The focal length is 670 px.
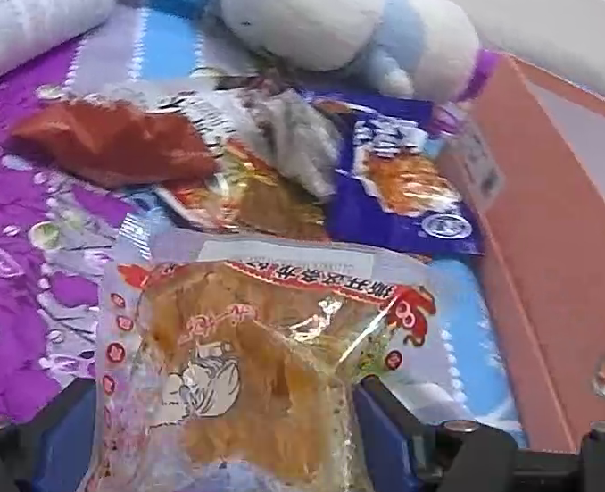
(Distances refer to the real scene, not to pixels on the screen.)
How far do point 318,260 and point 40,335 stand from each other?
0.162 meters

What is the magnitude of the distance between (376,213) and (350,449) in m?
0.298

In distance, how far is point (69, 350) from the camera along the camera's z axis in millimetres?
280

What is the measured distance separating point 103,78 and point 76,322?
218 mm

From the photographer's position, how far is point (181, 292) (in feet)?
0.520

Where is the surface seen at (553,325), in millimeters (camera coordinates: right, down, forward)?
(149, 46, 374)

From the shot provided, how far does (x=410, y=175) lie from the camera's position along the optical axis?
45.8 cm

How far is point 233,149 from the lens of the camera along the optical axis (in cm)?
42.9

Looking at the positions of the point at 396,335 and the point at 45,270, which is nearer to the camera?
the point at 396,335

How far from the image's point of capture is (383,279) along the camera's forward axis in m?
0.170

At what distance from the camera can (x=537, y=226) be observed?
408 mm

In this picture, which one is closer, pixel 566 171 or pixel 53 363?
pixel 53 363

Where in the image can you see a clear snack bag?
(250, 392)

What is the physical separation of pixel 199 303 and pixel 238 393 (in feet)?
0.080

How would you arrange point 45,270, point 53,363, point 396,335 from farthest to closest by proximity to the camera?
point 45,270, point 53,363, point 396,335

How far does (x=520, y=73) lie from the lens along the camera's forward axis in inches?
18.22

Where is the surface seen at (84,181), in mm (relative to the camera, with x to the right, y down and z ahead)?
(-126, -37, 372)

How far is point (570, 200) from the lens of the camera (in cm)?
38.3
